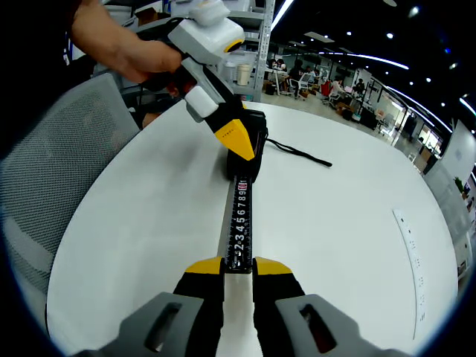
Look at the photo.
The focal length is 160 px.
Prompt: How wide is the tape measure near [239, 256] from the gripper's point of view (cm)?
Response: 1.9 centimeters

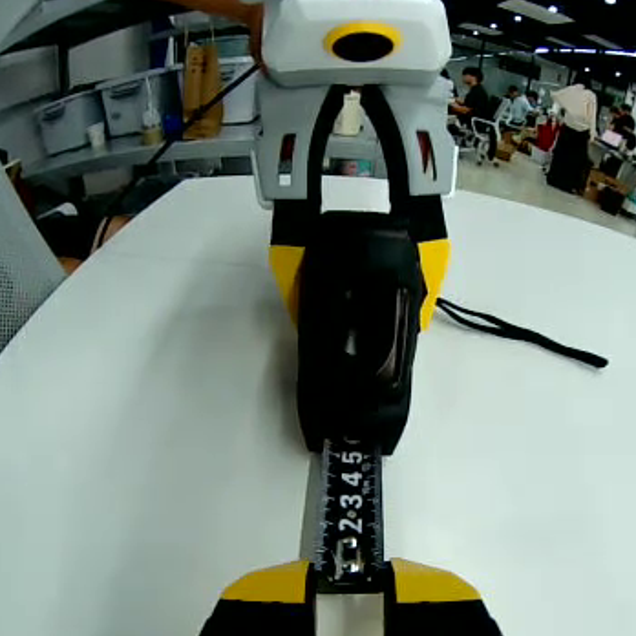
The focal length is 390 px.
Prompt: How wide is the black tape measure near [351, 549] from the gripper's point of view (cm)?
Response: 2.1 centimeters

